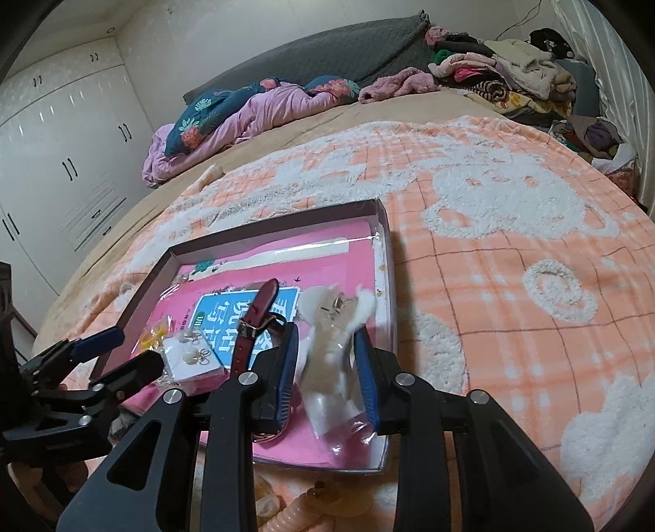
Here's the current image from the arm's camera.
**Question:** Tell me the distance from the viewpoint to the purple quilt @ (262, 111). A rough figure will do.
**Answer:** About 46 in.

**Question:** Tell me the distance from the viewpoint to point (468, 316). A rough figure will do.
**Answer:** About 6 in.

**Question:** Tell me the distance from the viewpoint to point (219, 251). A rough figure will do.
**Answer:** About 12 in.

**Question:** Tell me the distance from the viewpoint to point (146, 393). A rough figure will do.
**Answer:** About 7 in.

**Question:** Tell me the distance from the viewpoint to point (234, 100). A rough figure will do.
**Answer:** About 47 in.

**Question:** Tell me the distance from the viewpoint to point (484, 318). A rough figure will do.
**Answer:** About 6 in.

